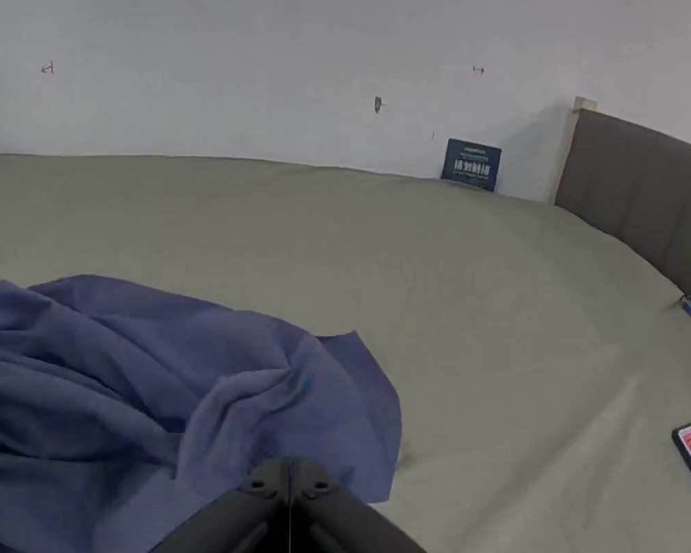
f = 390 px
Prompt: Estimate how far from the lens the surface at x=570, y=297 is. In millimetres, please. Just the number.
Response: 528

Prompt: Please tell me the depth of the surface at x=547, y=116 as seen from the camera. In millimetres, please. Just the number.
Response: 1039

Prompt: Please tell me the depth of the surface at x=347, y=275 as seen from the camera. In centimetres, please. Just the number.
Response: 49.0

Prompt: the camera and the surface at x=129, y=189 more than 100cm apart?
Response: no

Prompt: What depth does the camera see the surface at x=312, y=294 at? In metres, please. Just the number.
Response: 0.437

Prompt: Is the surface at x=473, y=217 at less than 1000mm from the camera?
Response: yes

